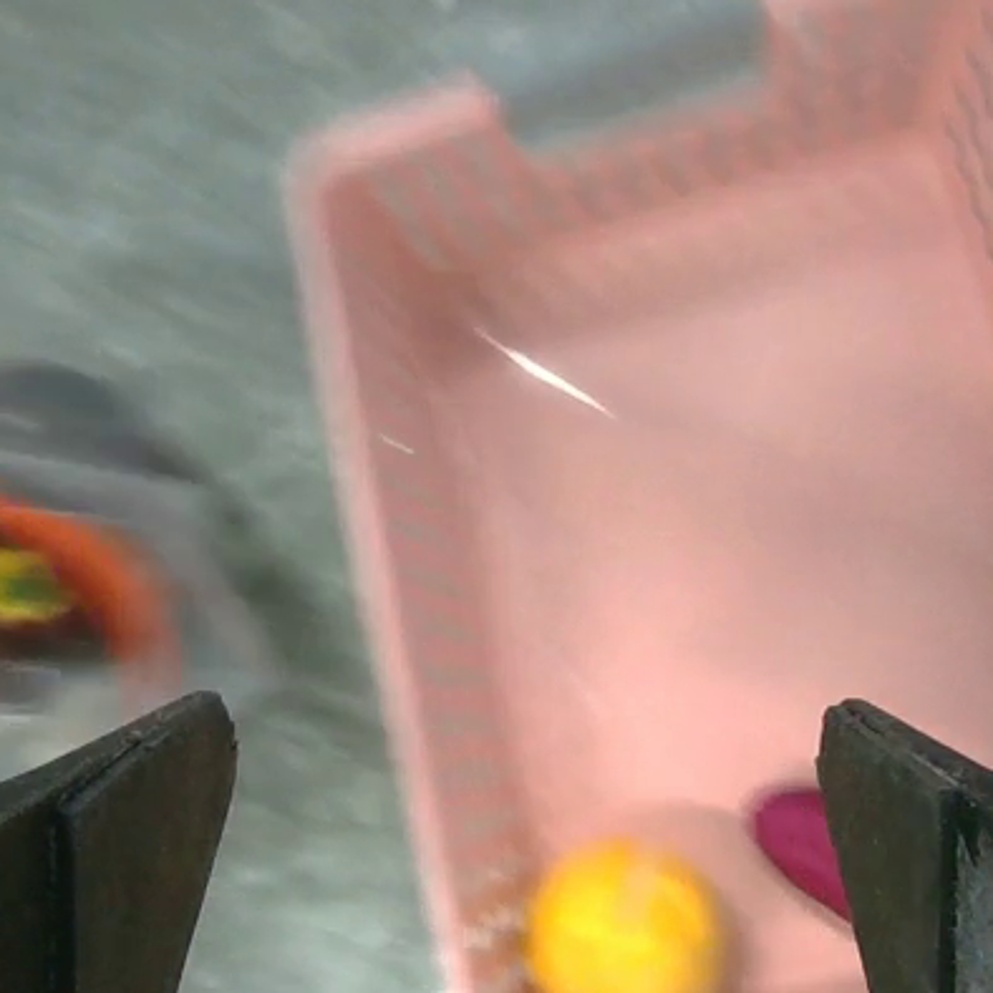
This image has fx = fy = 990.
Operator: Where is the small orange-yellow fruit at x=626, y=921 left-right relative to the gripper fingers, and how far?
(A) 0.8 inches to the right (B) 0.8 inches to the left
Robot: A
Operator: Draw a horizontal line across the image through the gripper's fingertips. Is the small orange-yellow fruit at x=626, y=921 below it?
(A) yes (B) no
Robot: A
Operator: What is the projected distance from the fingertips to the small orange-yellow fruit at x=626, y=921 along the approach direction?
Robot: 0.9 inches
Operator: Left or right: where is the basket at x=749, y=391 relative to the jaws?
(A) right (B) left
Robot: A
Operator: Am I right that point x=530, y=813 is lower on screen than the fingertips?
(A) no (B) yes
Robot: B
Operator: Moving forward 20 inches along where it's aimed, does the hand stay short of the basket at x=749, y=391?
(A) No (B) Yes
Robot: A
